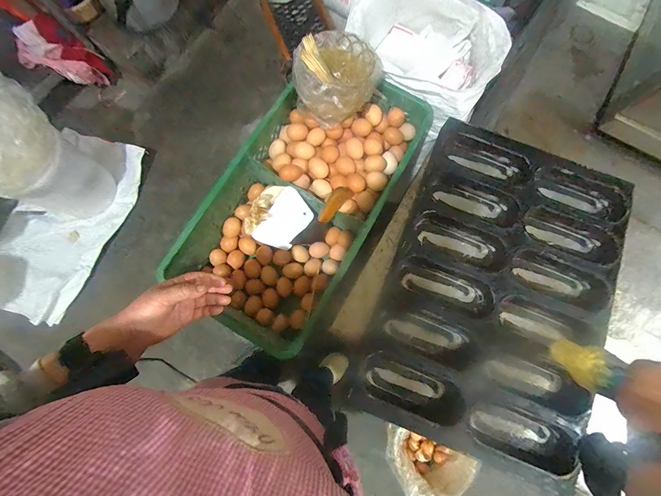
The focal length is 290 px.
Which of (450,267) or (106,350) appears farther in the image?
(450,267)

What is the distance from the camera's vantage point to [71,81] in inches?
51.12

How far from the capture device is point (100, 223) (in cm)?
129.9

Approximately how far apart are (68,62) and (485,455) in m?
1.923

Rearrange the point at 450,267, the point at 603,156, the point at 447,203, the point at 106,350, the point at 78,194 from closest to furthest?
the point at 106,350, the point at 450,267, the point at 447,203, the point at 603,156, the point at 78,194

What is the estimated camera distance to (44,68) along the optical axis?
1159 millimetres

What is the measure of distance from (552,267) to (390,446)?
0.757m

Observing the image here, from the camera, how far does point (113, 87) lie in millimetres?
1432

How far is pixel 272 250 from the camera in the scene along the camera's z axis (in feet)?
2.395

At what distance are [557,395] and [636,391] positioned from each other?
21.2cm

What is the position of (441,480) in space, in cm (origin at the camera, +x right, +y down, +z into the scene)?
(37.3, 78.3, 97.2)

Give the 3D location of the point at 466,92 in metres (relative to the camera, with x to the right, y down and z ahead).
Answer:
(0.304, -0.347, 0.648)

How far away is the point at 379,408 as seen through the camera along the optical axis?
1.685ft

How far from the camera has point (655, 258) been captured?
61.5 cm

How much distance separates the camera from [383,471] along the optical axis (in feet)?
3.760

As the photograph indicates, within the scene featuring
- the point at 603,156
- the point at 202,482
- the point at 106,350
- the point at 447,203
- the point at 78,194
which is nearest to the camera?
the point at 202,482

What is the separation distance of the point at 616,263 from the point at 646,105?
34.7cm

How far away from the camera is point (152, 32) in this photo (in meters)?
1.404

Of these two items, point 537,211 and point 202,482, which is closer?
point 202,482

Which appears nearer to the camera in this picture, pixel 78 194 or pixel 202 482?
pixel 202 482

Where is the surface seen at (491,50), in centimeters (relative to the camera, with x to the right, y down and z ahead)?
(41.4, -50.7, 74.3)

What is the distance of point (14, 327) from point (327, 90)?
5.186 ft

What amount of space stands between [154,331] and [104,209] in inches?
49.56
